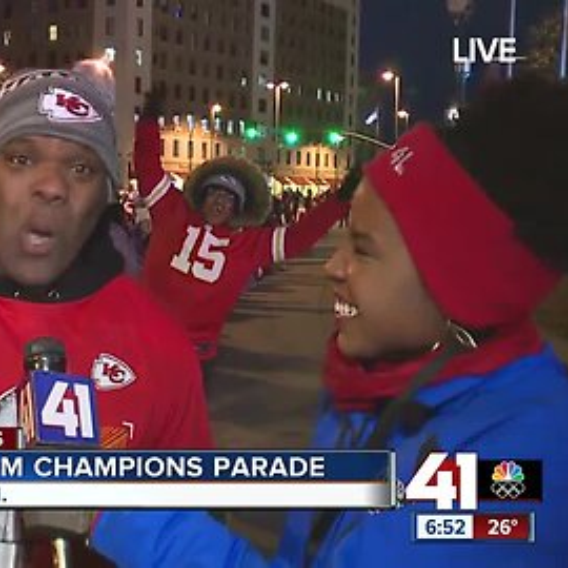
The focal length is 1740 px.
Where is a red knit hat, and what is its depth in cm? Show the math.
Location: (457, 234)
Edges: (392, 148), (520, 320)
Size in pixels = √((520 - 392)² + (320 - 148)²) = 214 px
True size ≈ 20.5 cm
Depth = focal length · true size / size in pixels = 1740 · 20.5 / 214 = 166.7 cm
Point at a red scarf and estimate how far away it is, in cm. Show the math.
Location: (398, 375)
Edges: (327, 388), (539, 341)
Size in pixels = √((539 - 327)² + (388 - 341)²) = 217 px
True size ≈ 21.4 cm
Depth = focal length · true size / size in pixels = 1740 · 21.4 / 217 = 171.6 cm
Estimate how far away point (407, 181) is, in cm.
167.2
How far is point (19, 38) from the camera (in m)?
1.830
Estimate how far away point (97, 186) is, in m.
1.761
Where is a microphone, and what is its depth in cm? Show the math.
Location: (55, 400)
Edges: (34, 339), (72, 447)
Size in pixels = √((72 - 34)² + (447 - 339)²) = 114 px
True size ≈ 11.4 cm
Depth = focal length · true size / size in pixels = 1740 · 11.4 / 114 = 174.0 cm
